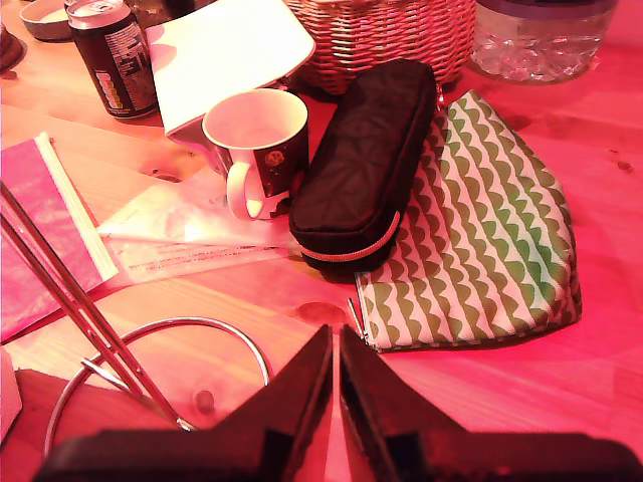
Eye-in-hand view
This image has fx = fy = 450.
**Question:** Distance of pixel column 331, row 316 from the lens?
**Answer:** 32.1 centimetres

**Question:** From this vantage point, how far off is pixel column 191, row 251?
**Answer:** 37.0 centimetres

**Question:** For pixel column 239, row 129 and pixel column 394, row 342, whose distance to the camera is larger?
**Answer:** pixel column 239, row 129

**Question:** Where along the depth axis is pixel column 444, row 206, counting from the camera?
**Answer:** 35.4 centimetres

